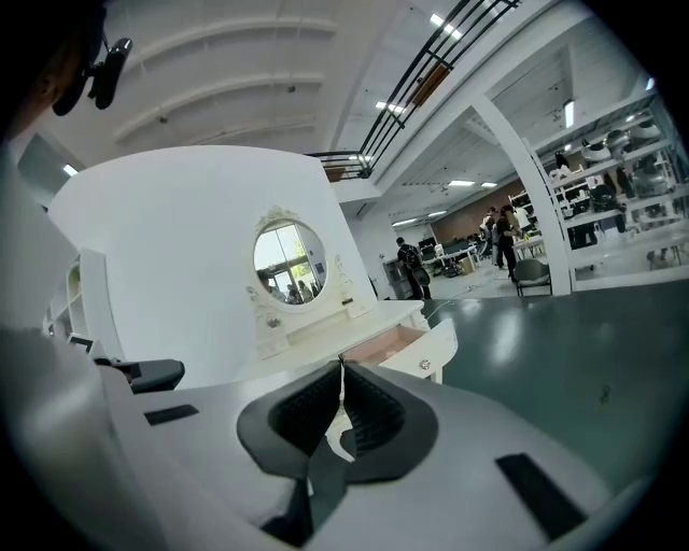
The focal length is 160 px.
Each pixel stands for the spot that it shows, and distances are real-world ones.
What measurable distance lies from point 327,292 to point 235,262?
1.896ft

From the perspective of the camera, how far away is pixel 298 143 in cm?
382.0

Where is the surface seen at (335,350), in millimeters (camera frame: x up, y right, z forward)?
(-278, -36, 591)

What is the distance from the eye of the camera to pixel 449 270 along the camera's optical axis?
4805 millimetres

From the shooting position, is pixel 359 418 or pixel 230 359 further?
pixel 230 359

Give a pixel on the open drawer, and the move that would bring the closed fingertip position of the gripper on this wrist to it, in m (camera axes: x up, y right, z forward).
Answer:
(415,350), offset (-0.169, 0.223, 0.344)

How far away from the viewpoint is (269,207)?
3.029 feet

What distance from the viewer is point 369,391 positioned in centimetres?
7.9

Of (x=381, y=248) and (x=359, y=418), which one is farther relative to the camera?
(x=381, y=248)

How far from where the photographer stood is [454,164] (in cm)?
272.8

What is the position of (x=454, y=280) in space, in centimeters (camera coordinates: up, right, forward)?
(-6.0, 315.7, 410.8)

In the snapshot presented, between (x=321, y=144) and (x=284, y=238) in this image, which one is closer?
(x=284, y=238)

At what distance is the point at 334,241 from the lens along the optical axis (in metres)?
1.045

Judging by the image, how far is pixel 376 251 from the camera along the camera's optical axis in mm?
4238

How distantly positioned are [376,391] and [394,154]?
314.9 centimetres

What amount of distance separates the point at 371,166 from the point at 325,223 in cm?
295.8

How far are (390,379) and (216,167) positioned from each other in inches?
57.88

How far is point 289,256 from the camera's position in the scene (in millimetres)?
963
